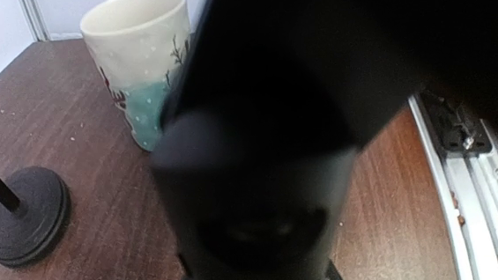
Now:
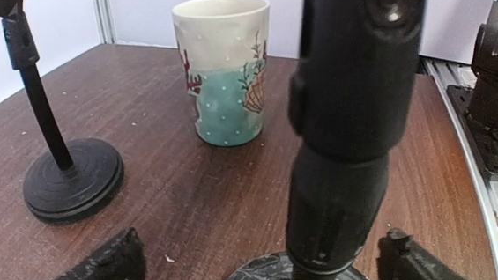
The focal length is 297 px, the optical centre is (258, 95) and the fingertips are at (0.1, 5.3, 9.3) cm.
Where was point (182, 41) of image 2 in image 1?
[96, 59]
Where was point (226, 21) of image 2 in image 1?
[137, 33]
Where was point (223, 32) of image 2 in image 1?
[136, 45]
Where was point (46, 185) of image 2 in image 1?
[1, 232]
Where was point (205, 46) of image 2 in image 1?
[120, 63]
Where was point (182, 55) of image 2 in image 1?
[100, 72]
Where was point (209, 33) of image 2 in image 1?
[121, 49]
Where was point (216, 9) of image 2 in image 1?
[128, 16]
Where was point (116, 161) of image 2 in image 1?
[60, 191]
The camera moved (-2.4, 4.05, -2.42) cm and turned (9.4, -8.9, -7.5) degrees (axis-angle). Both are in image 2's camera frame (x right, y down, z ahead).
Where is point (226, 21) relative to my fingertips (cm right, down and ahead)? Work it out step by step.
In image 1: (137, 33)
Lens distortion: noticeable, but triangulation still works here
Without the rotation = (137, 33) rotated by (-9.4, 8.9, 7.5) degrees = (195, 73)
Shift in y = 73 − 21 = 52 px
Pixels from centre = 73 − 95 = -22 px
Depth = (focal length × move down − pixels from centre × move ahead) ÷ shift = (297 × 4.05 − (-22) × (-2.42)) ÷ 52 = (1202.85 − 53.24) ÷ 52 = 1149.61 ÷ 52 = 22.1 cm
Right of the camera = (x − centre x) × depth ÷ focal length = (226 − 258) × 22.1 ÷ 297 = -2.4 cm
Down from the camera = (y − centre y) × depth ÷ focal length = (21 − 95) × 22.1 ÷ 297 = -5.5 cm
Offset = (right, down, depth) − fingertips = (-2.4, -5.5, 22.1) − (0.1, 5.3, 9.3) = (-2.5, -10.8, 12.8) cm
Would closing now pinch that exact spot? no
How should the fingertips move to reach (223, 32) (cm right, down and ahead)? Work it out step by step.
In image 1: (136, 45)
Lens distortion: small
Without the rotation = (136, 45) rotated by (-9.4, 8.9, 7.5) degrees = (192, 84)
Shift in y = 84 − 32 = 52 px
Pixels from centre = 84 − 95 = -11 px
Depth = (focal length × move down − pixels from centre × move ahead) ÷ shift = (297 × 4.05 − (-11) × (-2.42)) ÷ 52 = (1202.85 − 26.62) ÷ 52 = 1176.23 ÷ 52 = 22.6 cm
Right of the camera = (x − centre x) × depth ÷ focal length = (223 − 258) × 22.6 ÷ 297 = -2.7 cm
Down from the camera = (y − centre y) × depth ÷ focal length = (32 − 95) × 22.6 ÷ 297 = -4.8 cm
Offset = (right, down, depth) − fingertips = (-2.7, -4.8, 22.6) − (0.1, 5.3, 9.3) = (-2.8, -10.1, 13.3) cm
Would closing now pinch that exact spot? no
